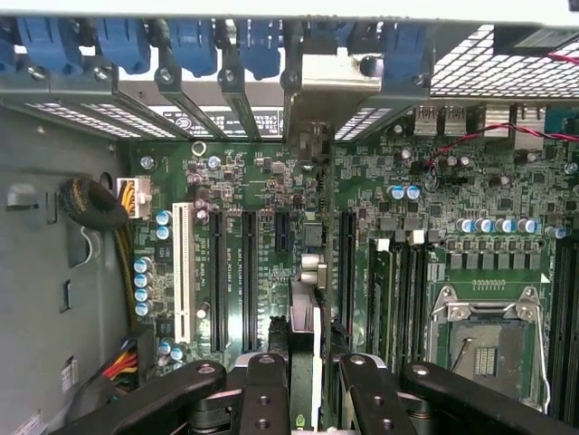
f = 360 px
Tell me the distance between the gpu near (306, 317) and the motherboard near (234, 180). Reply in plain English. roughly 11.6 cm
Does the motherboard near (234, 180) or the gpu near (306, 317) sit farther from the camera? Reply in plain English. the motherboard
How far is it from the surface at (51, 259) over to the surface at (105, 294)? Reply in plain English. Around 5.4 cm, point to point.
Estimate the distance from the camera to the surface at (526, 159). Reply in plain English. Somewhere near 21.7 cm.
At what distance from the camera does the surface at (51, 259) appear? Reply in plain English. Close to 15.8 cm.
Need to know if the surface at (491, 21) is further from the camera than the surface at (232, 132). No
